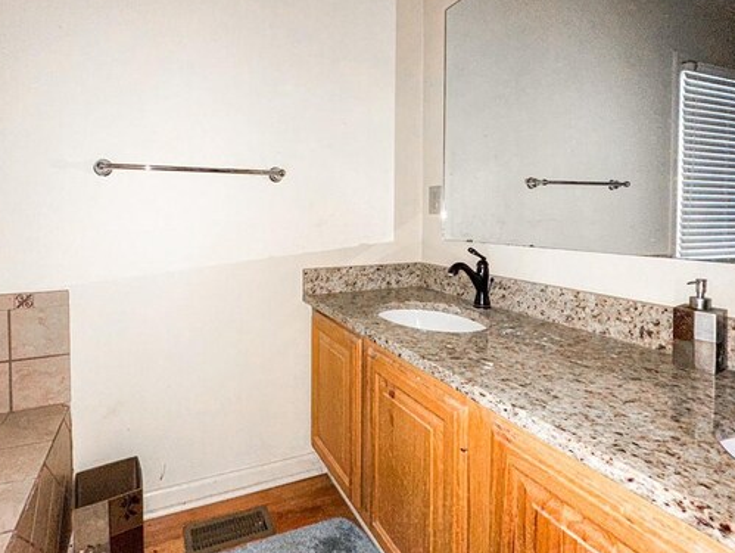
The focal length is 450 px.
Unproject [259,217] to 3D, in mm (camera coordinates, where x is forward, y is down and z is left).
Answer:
(1854, -239, 444)

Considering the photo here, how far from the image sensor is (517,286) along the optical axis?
1.60 m

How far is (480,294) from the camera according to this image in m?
1.68

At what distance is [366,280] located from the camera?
2042mm

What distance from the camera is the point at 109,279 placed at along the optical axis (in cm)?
162

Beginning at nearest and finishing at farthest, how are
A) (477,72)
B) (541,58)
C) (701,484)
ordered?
(701,484) < (541,58) < (477,72)

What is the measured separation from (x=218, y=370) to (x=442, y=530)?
1118 mm

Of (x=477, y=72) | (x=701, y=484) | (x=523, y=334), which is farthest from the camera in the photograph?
(x=477, y=72)

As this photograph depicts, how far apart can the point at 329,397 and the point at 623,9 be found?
1.54 metres

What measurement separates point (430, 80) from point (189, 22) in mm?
1029

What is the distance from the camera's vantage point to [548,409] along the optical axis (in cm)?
79

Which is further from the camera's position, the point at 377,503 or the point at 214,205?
the point at 214,205

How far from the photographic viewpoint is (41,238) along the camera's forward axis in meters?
1.53

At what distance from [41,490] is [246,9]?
5.92 feet

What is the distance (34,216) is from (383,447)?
4.57ft

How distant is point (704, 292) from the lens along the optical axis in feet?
3.42

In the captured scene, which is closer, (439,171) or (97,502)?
(97,502)

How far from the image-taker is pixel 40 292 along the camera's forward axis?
60.2 inches

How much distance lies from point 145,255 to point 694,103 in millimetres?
1727

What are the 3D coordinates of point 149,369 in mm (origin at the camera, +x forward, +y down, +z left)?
(1694, 357, 837)

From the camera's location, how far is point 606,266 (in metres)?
1.31

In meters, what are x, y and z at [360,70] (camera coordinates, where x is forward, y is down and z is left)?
(2.03, -0.91, 0.04)

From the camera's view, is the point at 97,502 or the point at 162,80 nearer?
the point at 97,502
